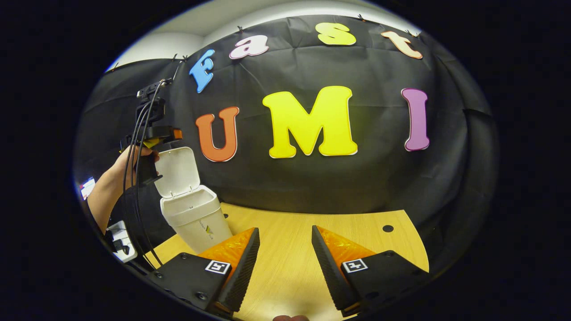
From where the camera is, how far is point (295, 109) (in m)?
0.535

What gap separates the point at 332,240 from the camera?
0.358 ft

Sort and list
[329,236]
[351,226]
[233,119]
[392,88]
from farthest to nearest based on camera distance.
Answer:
1. [233,119]
2. [351,226]
3. [392,88]
4. [329,236]

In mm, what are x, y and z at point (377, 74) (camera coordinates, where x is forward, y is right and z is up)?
(391, 388, 434)

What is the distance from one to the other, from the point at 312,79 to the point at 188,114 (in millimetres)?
748

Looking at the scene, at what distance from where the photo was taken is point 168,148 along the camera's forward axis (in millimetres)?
631

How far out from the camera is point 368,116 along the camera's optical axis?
45.5cm

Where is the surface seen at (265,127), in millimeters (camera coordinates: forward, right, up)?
(597, -88, 183)

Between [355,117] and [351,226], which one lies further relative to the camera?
[351,226]

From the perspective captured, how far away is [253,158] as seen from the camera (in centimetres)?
65.5

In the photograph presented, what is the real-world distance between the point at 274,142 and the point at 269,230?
1.472 ft

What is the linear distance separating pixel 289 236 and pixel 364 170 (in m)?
0.444

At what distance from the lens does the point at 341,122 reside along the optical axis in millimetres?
497

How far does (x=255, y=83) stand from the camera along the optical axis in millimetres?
555

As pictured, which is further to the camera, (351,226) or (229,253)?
(351,226)

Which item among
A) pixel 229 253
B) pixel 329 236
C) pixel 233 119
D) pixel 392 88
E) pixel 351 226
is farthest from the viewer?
pixel 233 119

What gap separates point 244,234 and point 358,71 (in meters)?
0.690

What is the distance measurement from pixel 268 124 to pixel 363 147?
15.91 inches

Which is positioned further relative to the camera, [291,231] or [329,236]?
[291,231]

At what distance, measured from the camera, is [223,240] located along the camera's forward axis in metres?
0.405

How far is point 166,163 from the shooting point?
1.318 feet

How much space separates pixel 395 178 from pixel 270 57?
0.859 m

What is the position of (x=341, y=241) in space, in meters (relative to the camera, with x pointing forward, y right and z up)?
(0.105, 0.050, -0.078)
